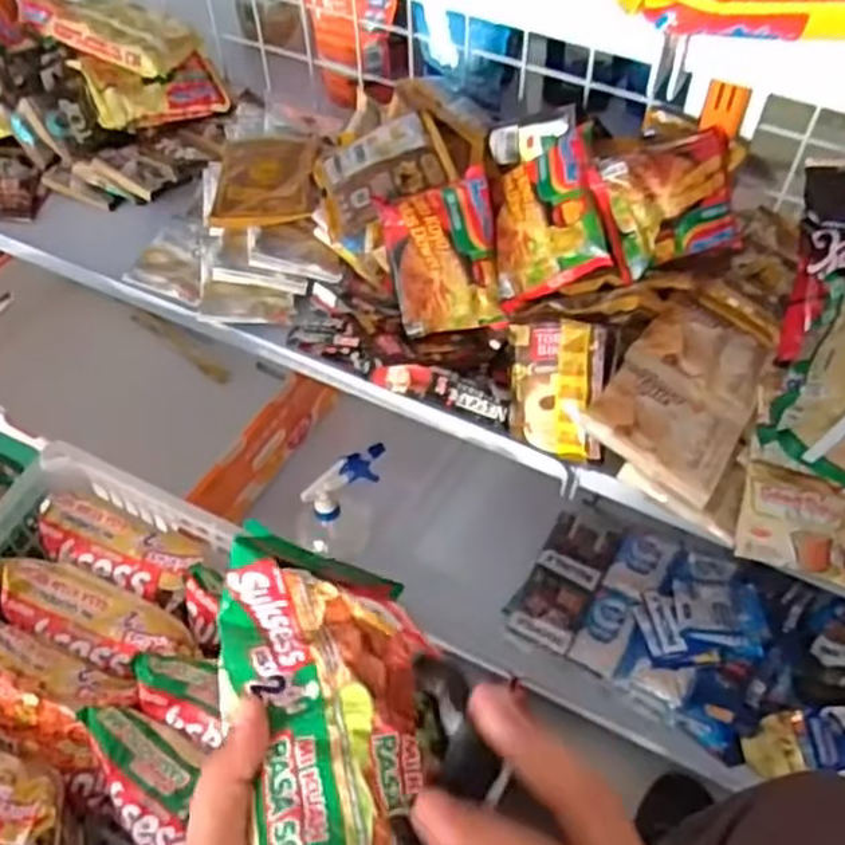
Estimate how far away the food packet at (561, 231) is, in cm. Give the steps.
Edges: (579, 129), (507, 310)
True span ≈ 16.6 cm
Apparent span = √((579 − 507)² + (310 − 129)²) = 195 px
Focal length ≈ 850 px
Distance = focal length × true span ÷ apparent span = 850 × 16.6 ÷ 195 = 72.4 cm
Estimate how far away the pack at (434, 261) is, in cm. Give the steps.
Edges: (431, 188), (459, 331)
True span ≈ 12.6 cm
Apparent span = √((459 − 431)² + (331 − 188)²) = 146 px
Distance = focal length × true span ÷ apparent span = 850 × 12.6 ÷ 146 = 73.4 cm
